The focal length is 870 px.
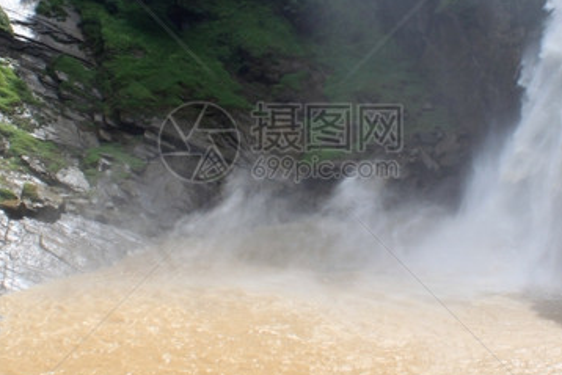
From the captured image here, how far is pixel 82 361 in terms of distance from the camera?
23.9 meters

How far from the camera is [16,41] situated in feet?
142

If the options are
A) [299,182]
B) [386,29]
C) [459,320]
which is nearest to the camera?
[459,320]

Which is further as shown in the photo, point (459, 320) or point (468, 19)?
point (468, 19)

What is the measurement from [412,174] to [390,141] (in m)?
2.36

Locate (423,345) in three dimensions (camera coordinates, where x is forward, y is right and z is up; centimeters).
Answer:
(2507, 405, -449)

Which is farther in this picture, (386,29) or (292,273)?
(386,29)

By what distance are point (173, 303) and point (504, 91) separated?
2190 centimetres

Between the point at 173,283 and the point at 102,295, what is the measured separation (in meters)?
2.70

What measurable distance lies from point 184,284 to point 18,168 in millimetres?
9592

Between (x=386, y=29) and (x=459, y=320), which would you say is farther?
(x=386, y=29)

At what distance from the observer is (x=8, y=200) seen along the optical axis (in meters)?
32.9

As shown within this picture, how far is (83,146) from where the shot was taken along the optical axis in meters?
38.9

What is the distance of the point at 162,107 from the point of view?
4251 centimetres

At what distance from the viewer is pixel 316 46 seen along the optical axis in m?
50.1

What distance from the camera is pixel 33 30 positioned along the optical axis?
4465 centimetres

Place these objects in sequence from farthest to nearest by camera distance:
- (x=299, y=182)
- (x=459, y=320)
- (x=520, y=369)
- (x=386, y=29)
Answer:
(x=386, y=29), (x=299, y=182), (x=459, y=320), (x=520, y=369)

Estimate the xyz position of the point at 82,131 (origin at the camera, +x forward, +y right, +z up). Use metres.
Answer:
(39.89, -9.10, 2.61)

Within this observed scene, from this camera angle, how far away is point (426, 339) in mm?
25601

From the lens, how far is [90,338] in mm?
25599

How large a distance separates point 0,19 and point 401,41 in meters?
22.1

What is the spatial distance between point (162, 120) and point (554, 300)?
67.7 feet

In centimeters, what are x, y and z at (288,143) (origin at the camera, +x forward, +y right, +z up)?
(4391, 36, 224)
